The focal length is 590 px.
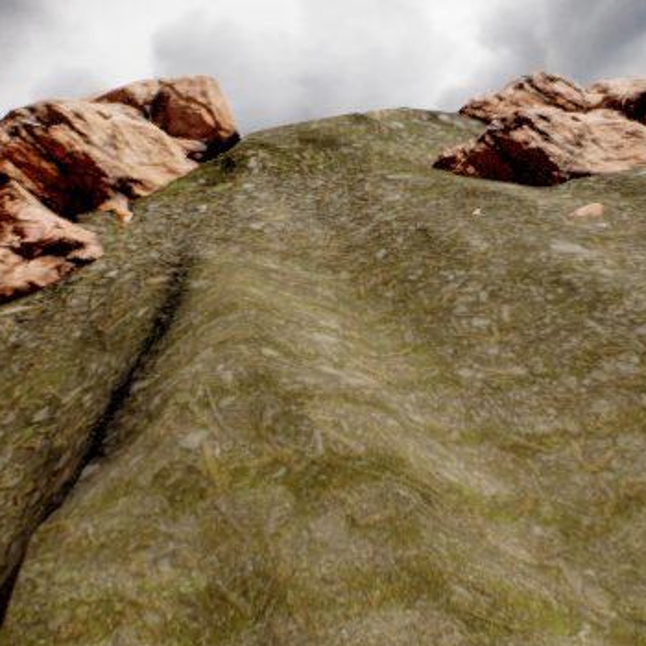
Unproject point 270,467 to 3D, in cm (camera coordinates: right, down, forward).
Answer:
(-131, 376, 1731)

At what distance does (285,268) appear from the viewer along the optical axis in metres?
33.8

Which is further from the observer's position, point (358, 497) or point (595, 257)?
point (595, 257)

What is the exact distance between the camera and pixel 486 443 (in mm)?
19440

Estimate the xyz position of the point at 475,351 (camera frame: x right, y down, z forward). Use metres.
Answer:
(6.39, 1.07, 24.49)

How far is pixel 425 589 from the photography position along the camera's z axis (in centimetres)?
1397

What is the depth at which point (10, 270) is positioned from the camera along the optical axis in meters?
44.5

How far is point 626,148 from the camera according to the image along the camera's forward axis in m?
40.2

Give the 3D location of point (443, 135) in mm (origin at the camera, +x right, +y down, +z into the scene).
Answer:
(12975, -20184, 59931)

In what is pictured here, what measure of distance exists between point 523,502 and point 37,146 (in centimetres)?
4822

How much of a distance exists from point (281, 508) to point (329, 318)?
40.9 feet

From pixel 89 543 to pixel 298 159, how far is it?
42770mm

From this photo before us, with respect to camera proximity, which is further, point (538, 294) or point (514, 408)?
point (538, 294)

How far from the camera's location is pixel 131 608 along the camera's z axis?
14.6m

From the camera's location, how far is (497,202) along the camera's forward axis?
37.3 m

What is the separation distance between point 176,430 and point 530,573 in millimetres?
10490

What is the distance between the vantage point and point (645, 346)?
21.8 metres

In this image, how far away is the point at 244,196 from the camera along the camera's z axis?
49.1 meters

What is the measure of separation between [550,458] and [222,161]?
4512cm

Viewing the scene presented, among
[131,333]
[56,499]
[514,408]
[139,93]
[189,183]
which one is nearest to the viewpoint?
[514,408]

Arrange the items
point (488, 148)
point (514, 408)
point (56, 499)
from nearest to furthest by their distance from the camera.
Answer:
point (514, 408) → point (56, 499) → point (488, 148)

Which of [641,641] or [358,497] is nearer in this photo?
[641,641]

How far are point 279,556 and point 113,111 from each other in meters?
52.7
